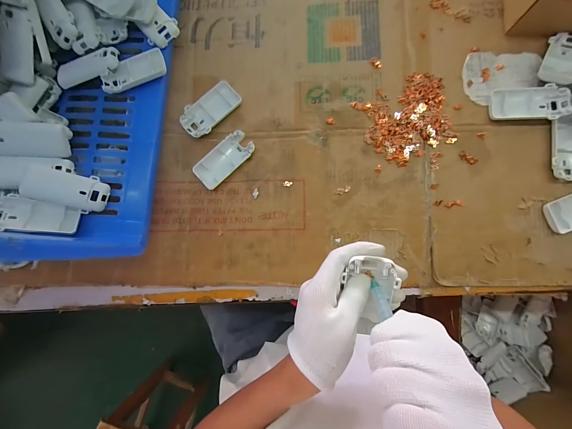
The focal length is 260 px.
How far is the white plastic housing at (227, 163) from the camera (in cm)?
40.0
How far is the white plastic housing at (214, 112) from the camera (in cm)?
40.8
